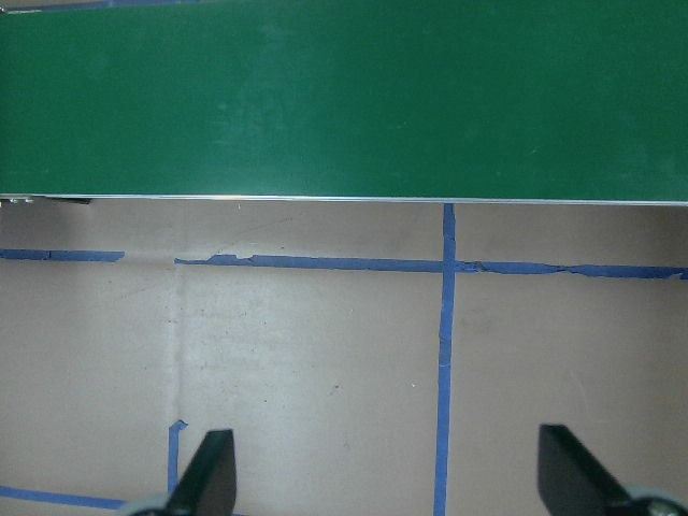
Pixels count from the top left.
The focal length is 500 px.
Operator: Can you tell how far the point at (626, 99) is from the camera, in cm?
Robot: 33.5 cm
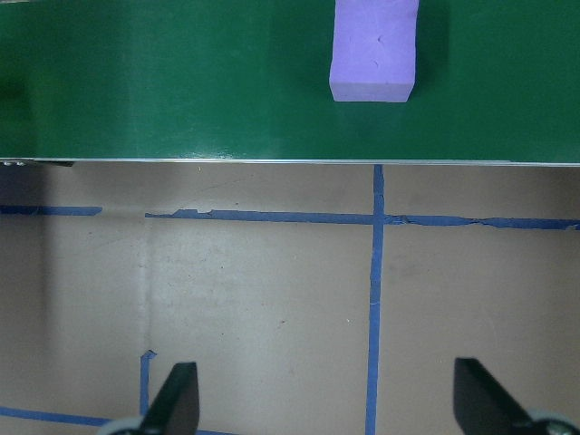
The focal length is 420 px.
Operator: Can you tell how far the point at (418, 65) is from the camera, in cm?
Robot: 34.1 cm
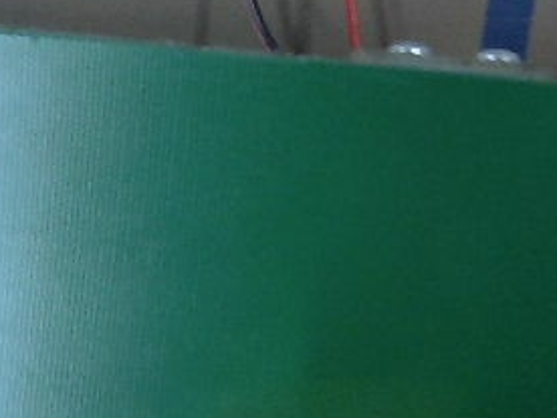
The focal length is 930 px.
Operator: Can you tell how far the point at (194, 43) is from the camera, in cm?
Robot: 23.3 cm
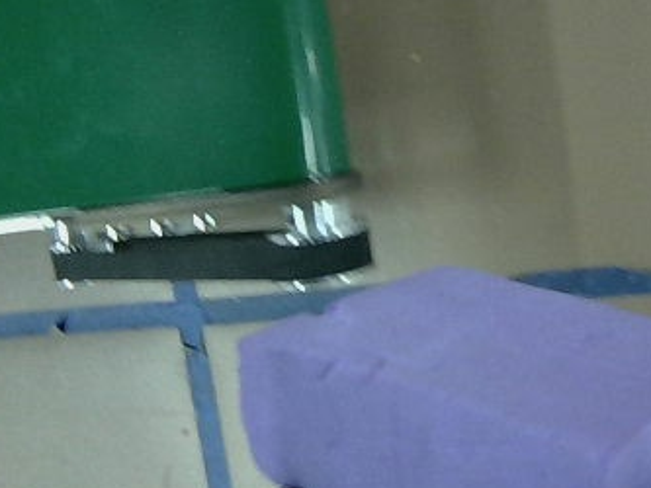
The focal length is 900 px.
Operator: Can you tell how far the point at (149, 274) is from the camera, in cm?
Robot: 29.3 cm
